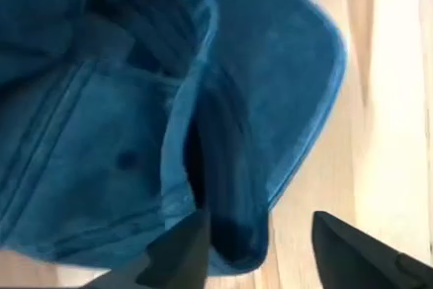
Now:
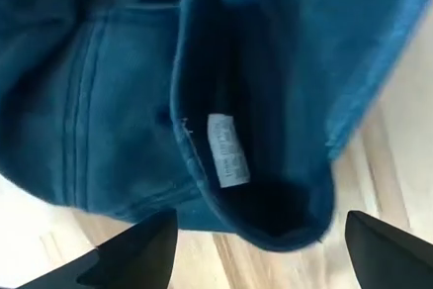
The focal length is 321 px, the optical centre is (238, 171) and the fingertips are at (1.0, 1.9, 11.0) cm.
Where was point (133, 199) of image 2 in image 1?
[63, 235]
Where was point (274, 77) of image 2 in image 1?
[225, 148]
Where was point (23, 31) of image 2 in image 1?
[0, 50]
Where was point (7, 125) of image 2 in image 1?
out of view
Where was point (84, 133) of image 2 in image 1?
[43, 160]
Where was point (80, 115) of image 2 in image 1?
[44, 142]
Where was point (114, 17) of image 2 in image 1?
[102, 68]
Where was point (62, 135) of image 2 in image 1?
[12, 158]
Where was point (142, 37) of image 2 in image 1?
[127, 91]
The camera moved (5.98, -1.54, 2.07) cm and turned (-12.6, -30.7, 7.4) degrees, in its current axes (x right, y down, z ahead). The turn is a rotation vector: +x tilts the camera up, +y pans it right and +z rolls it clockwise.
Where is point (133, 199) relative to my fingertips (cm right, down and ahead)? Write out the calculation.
Same point in image 1: (63, 235)
Lens distortion: small
Without the rotation = (63, 235) rotated by (12.6, 30.7, -7.4) degrees = (255, 168)
Disparity in x = 255 - 133 = 122 px
Pixels from centre = 255 - 238 = 17 px
Depth = (focal length × move right - pixels from centre × move ahead) / disparity = (321 × 5.98 - 17 × 2.07) / 122 = (1919.58 - 35.19) / 122 = 1884.39 / 122 = 15.4 cm
Right of the camera = (x - centre x) × depth / focal length = (133 - 238) × 15.4 / 321 = -5.0 cm
Down from the camera = (y - centre y) × depth / focal length = (199 - 171) × 15.4 / 321 = 1.3 cm
Offset = (right, down, depth) - fingertips = (-5.0, 1.3, 15.4) - (1.0, 1.9, 11.0) = (-6.0, -0.6, 4.4) cm
Between the fingers? no
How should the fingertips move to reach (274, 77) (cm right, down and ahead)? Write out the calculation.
Same point in image 1: (225, 148)
Lens distortion: small
Without the rotation = (225, 148) rotated by (12.6, 30.7, -7.4) degrees = (406, 54)
Disparity in x = 406 - 274 = 132 px
Pixels from centre = 406 - 238 = 168 px
Depth = (focal length × move right - pixels from centre × move ahead) / disparity = (321 × 5.98 - 168 × 2.07) / 132 = (1919.58 - 347.76) / 132 = 1571.82 / 132 = 11.9 cm
Right of the camera = (x - centre x) × depth / focal length = (274 - 238) × 11.9 / 321 = 1.3 cm
Down from the camera = (y - centre y) × depth / focal length = (77 - 171) × 11.9 / 321 = -3.5 cm
Offset = (right, down, depth) - fingertips = (1.3, -3.5, 11.9) - (1.0, 1.9, 11.0) = (0.3, -5.4, 0.9) cm
Between the fingers? no
